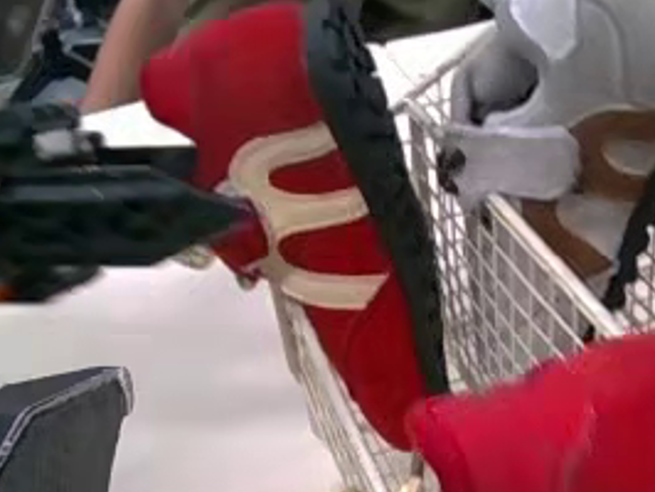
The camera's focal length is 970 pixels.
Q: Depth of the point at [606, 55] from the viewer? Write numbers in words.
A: twenty-five centimetres
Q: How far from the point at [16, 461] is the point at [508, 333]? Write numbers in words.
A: twenty-five centimetres
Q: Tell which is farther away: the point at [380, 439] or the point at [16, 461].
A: the point at [380, 439]
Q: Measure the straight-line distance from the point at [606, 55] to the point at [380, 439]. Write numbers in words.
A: fourteen centimetres
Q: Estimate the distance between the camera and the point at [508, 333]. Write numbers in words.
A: thirty-one centimetres
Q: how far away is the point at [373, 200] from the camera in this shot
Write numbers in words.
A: twenty-eight centimetres
